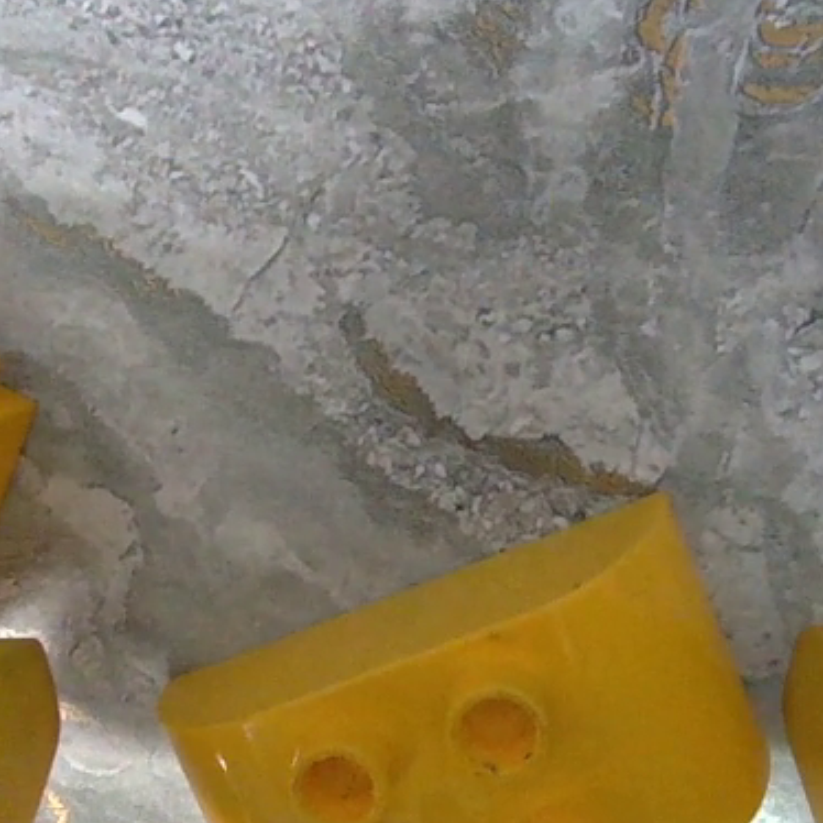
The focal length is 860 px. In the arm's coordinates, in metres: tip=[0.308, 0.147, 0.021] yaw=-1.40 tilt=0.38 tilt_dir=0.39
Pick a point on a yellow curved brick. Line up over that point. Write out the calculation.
Yellow curved brick: at (476, 714)
Spot straight below the gripper: (422, 676)
Error right in the image ≈ 0.006 m
Error up in the image ≈ 0.001 m
Image right, in the arm's axes = (cos(yaw), sin(yaw)) = (cos(-1.40), sin(-1.40)) = (0.170, -0.985)
Image up, in the arm's axes = (-sin(yaw), cos(yaw)) = (0.985, 0.170)
Move = error right * image right + error up * image up = 0.006 * (0.170, -0.985) + 0.001 * (0.985, 0.170) = (0.002, -0.006) m
New position = tip + move = (0.308, 0.147) + (0.002, -0.006) = (0.310, 0.141) m
Distance to move = sqrt(0.002^2 + (-0.006)^2) = 0.006 m
Lined up before the move (within 0.02 m)? 0.006 < 0.02, so yes
